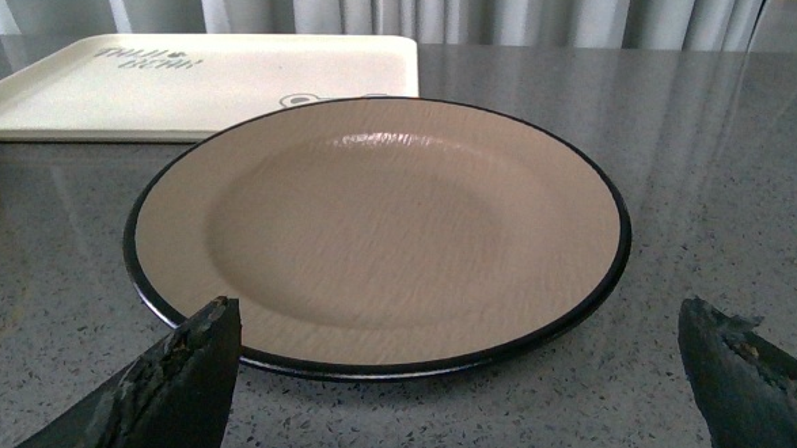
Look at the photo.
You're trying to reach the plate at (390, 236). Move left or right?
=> left
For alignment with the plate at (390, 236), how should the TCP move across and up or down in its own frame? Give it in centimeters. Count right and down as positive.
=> -1.5, 8.9
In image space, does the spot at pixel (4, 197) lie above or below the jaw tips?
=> above
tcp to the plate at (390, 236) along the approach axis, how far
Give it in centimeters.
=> 15.4
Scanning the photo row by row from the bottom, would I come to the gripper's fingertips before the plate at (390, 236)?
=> yes
